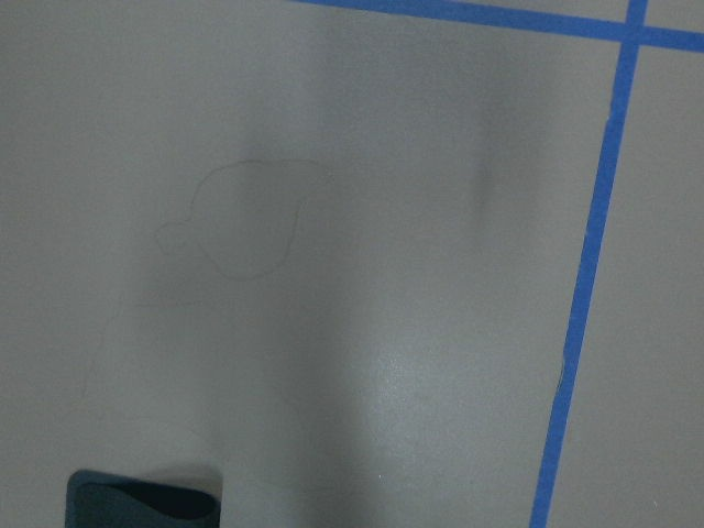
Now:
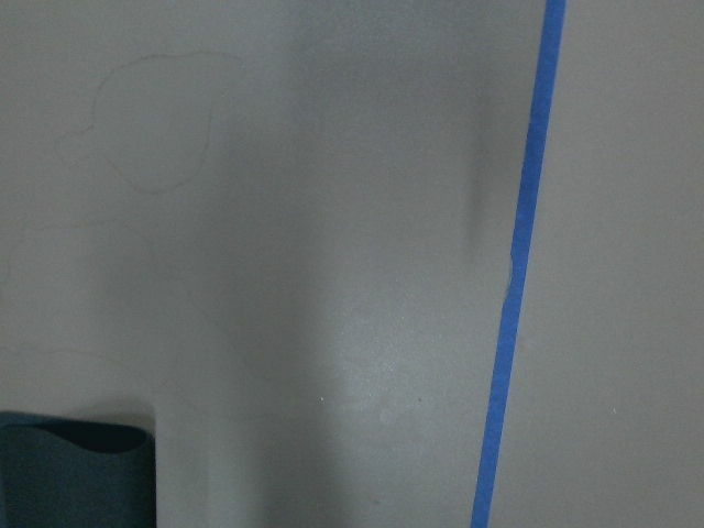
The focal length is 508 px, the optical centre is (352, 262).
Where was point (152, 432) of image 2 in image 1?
[219, 500]
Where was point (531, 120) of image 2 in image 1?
[587, 233]
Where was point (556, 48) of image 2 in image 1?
[611, 171]
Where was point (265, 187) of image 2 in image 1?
[340, 280]
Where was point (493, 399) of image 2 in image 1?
[541, 486]
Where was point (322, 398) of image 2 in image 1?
[380, 476]
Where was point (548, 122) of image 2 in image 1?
[602, 235]
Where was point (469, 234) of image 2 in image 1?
[525, 332]
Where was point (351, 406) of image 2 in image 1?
[406, 485]
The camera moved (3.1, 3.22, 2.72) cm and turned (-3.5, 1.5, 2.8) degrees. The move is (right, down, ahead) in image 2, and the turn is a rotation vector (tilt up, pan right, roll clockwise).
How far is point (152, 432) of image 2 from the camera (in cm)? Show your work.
Same point in image 1: (219, 500)
Lens distortion: small
Corrected for the turn = (219, 500) rotated by (3.5, -1.5, -2.8) degrees = (219, 471)
Disparity in x = 219 - 152 = 67 px
Pixels from centre = 219 - 352 = -133 px
Depth = (focal length × move right - pixels from centre × move ahead) / disparity = (508 × 3.1 - (-133) × 2.72) / 67 = (1574.8 - (-361.76)) / 67 = 1936.56 / 67 = 28.9 cm
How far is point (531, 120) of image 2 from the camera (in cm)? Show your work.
Same point in image 1: (587, 233)
Lens distortion: small
Corrected for the turn = (587, 233) rotated by (3.5, -1.5, -2.8) degrees = (570, 191)
Disparity in y = 191 - 120 = 71 px
Pixels from centre = 191 - 262 = -71 px
Depth = (focal length × move down - pixels from centre × move ahead) / disparity = (508 × 3.22 - (-71) × 2.72) / 71 = (1635.76 - (-193.12)) / 71 = 1828.88 / 71 = 25.8 cm
